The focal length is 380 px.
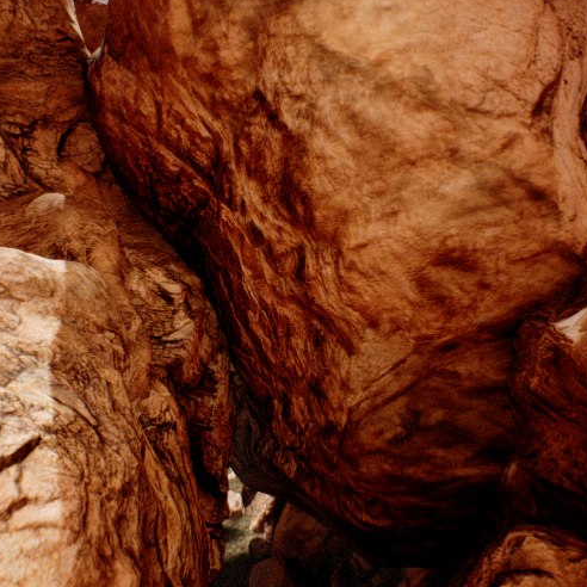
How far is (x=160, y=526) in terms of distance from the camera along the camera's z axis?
24.0 ft

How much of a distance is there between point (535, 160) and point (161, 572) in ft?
40.7

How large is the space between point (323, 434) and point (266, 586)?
59.8ft

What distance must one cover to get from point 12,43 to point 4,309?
1409 centimetres

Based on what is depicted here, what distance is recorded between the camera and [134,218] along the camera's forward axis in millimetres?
17960

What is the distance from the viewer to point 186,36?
11.2 metres

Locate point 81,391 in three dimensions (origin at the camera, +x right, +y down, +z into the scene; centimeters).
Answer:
(-400, 186, 714)

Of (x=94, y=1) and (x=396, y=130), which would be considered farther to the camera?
(x=94, y=1)

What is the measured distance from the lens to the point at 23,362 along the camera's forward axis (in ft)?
20.8

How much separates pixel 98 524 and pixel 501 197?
1103cm

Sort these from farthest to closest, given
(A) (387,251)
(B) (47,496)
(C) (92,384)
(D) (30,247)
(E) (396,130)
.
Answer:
(D) (30,247), (A) (387,251), (E) (396,130), (C) (92,384), (B) (47,496)

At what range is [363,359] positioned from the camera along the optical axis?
11.3 meters

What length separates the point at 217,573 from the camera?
13653 mm

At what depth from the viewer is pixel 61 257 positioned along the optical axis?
11.3 m

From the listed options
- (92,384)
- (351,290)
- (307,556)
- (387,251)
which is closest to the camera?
(92,384)

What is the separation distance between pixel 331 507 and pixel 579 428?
31.2 ft

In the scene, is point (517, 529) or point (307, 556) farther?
point (307, 556)

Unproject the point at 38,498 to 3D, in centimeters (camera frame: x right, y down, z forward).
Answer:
(-314, 252, 466)

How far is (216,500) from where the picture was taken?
14691 mm

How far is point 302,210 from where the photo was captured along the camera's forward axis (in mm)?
10680

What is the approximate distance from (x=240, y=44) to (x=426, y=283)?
8.35 m

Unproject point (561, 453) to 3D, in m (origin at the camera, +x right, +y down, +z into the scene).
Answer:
(7.00, 4.20, 10.16)

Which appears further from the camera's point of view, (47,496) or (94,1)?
(94,1)
